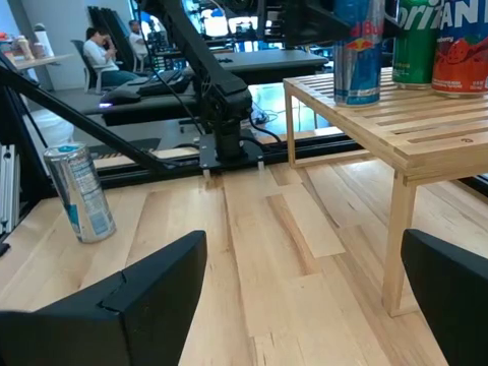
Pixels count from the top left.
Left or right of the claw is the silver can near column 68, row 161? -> left
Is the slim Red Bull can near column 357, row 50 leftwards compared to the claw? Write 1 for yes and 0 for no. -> 0
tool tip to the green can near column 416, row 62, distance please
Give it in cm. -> 38cm
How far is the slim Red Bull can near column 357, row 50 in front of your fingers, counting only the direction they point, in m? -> 0.27m
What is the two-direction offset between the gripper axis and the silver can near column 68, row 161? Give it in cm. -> left 27cm, down 6cm
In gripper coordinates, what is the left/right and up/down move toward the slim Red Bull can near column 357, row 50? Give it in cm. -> right 7cm, up 7cm
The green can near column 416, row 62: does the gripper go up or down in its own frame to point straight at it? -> up
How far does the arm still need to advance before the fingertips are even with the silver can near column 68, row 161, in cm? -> 30cm
